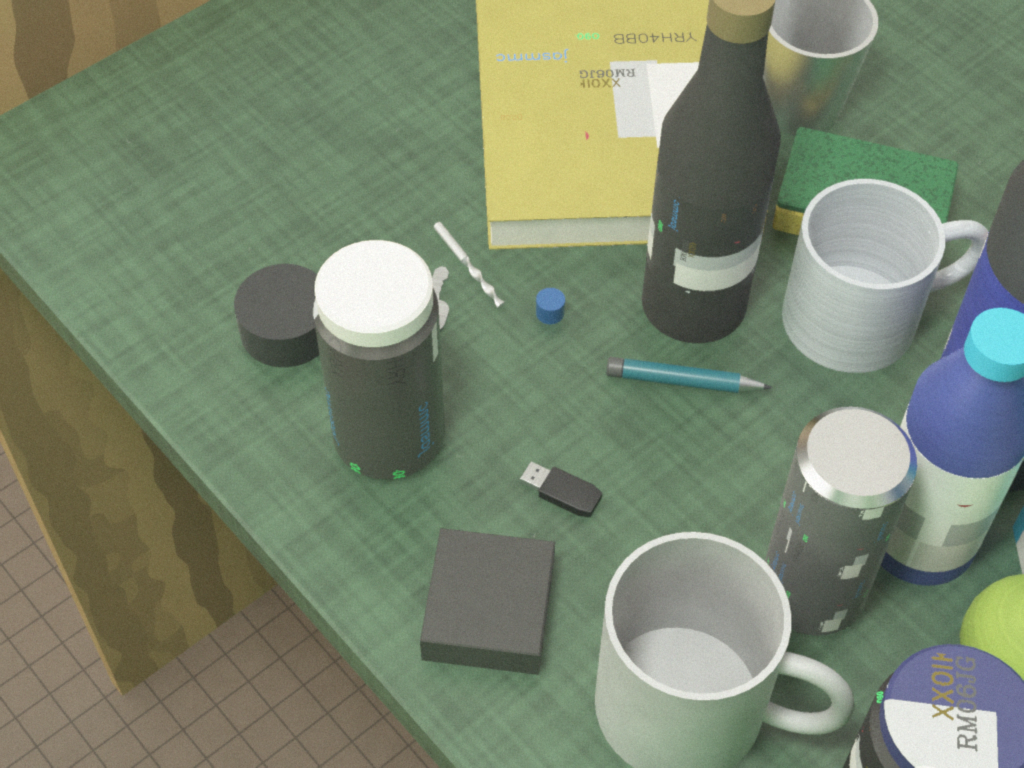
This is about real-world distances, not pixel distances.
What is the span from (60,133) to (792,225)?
17.57 inches

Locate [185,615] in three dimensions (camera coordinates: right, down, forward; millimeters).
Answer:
(-341, 242, 1732)

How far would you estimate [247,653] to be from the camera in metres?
1.78

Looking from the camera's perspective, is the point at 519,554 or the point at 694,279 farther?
the point at 694,279

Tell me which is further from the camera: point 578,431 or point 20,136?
point 20,136

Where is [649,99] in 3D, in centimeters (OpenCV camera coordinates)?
(8.3, -17.1, 99.7)

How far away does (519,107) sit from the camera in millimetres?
993

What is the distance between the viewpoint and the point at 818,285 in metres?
0.87

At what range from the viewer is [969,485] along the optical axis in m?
0.76

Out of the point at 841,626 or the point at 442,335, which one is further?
the point at 442,335

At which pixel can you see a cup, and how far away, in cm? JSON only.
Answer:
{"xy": [813, 76], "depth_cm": 96.3}

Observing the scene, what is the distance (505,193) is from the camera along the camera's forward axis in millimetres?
954

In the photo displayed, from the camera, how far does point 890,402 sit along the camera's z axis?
905 mm

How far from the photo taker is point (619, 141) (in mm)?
978

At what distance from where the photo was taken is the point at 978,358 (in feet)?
2.33

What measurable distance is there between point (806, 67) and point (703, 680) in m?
0.37

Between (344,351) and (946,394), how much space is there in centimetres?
27.6

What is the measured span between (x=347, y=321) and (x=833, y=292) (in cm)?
26.5

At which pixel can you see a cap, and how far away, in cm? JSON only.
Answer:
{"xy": [550, 306], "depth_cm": 92.5}
